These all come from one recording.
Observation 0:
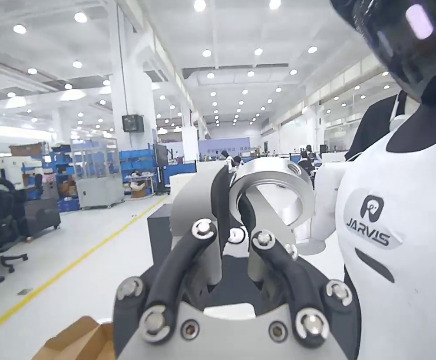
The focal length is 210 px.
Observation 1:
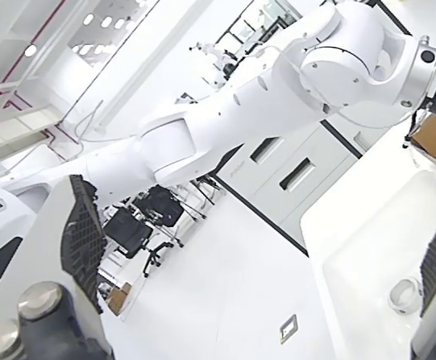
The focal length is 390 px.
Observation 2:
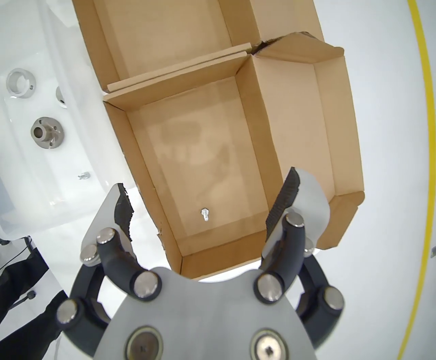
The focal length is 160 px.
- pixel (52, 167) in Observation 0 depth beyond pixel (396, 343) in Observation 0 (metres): 5.70
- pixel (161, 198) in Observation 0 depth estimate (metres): 6.70
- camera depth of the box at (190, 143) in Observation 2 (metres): 0.30
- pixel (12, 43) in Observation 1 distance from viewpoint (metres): 5.91
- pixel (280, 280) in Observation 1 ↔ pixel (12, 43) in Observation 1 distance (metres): 5.39
